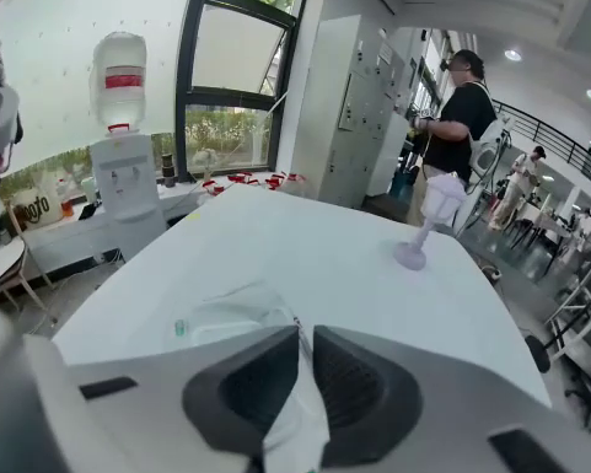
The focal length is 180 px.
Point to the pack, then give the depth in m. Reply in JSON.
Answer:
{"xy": [219, 317], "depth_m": 0.159}

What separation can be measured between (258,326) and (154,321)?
12.7cm

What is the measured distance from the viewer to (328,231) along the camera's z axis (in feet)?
1.290

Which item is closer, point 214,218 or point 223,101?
point 214,218

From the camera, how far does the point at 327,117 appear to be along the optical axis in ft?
4.200

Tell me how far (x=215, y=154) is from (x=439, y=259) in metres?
1.492

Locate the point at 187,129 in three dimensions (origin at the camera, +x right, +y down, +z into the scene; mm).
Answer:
(-867, -844, 1241)

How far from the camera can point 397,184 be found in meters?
2.553

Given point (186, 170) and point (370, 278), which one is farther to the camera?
point (186, 170)

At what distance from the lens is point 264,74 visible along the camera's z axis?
139.0 centimetres

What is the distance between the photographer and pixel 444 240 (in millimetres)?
455

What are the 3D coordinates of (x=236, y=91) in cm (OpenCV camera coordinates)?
(-50.7, -121.5, 128.9)

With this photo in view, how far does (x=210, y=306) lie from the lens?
0.548 ft

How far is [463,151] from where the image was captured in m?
0.765

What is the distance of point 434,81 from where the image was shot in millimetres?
2974

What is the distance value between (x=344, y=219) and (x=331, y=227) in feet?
0.223

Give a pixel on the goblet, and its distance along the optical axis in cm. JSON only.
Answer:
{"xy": [428, 224], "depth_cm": 30.0}

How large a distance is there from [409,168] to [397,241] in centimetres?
386.5

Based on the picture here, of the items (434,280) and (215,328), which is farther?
(434,280)
